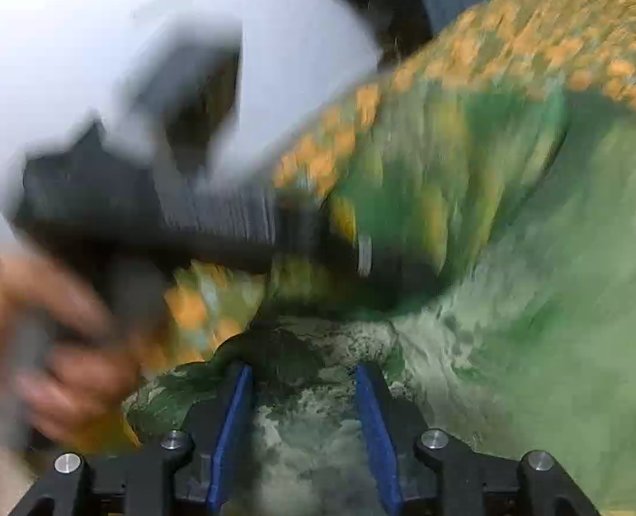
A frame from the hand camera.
nearer the camera? the surface at (144, 27) or the surface at (308, 40)
=> The surface at (144, 27)
Which is the more faraway one, the surface at (270, 86) or the surface at (480, 23)?
=> The surface at (270, 86)
The surface at (73, 32) vs the surface at (261, 469): is the first one farther from the camera? (Y/N)
=> Y
What is the direct line distance between the surface at (261, 469) and the surface at (308, 40) (cm)?
=> About 226 cm
Estimate depth: the surface at (348, 29). I need it in cm.
=> About 202 cm
